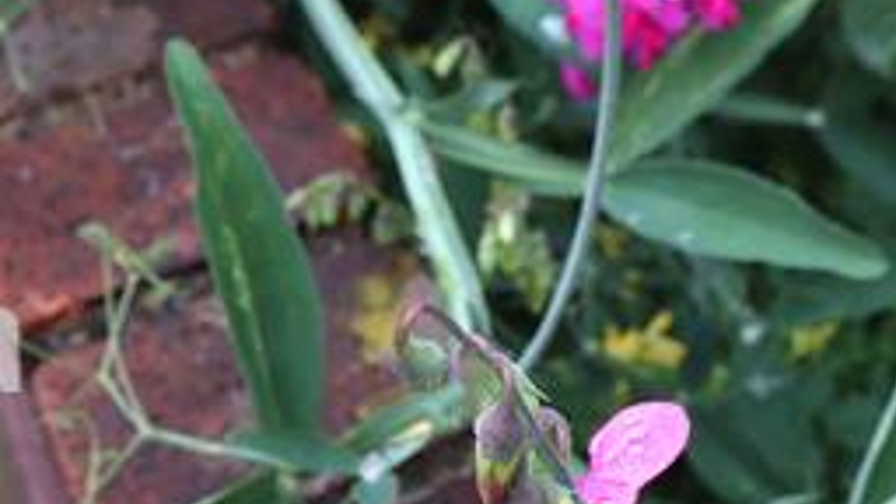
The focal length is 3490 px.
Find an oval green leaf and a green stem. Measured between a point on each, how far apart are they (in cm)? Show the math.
Oval green leaf: pixel (736, 218), depth: about 48.3 cm
Green stem: pixel (596, 155), depth: about 41.5 cm
Gap in the image plane: about 2.4 cm
Depth gap = 48.3 - 41.5 = 6.8 cm
Distance = sqrt(gap in the image plane^2 + depth gap^2) = sqrt(2.4^2 + 6.8^2) = 7.2 cm
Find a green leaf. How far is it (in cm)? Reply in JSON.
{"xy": [253, 253], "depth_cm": 46.4}
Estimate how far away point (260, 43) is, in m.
0.572
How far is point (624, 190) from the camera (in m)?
0.493
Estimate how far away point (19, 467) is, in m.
0.506
